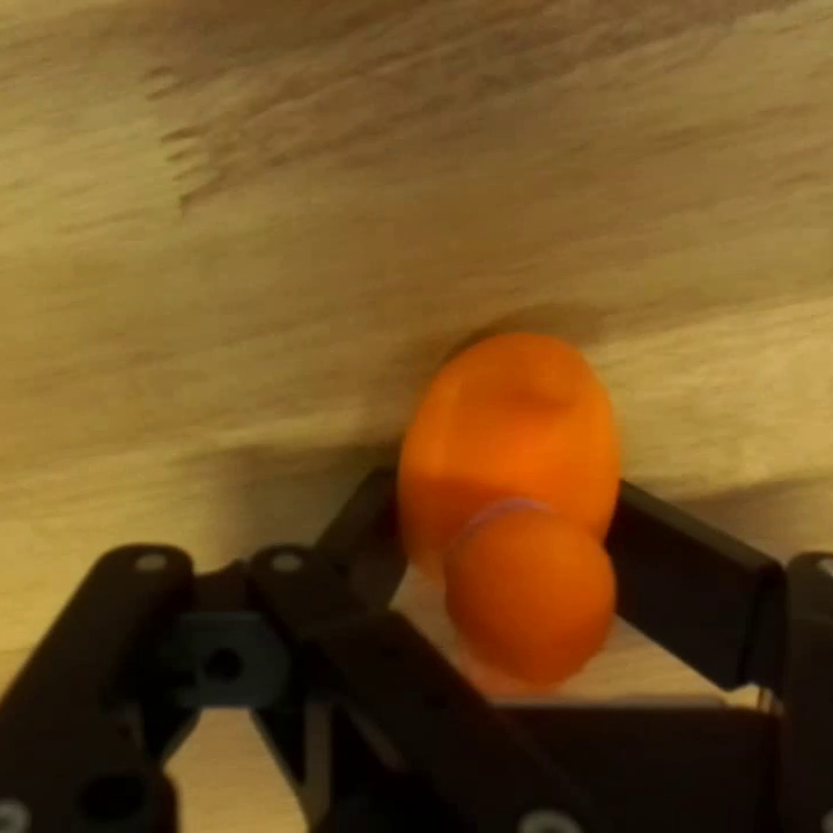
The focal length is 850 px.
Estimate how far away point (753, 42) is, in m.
0.131
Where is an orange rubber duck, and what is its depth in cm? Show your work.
Pixel: (507, 472)
Endpoints: (508, 333), (508, 679)
Size in pixels = 679 - 333 = 346 px
Real size ≈ 5.6 cm
Distance = focal length · real size / size in pixels = 850 · 5.6 / 346 = 13.8 cm
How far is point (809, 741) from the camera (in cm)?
8.0
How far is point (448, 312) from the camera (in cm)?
15.0
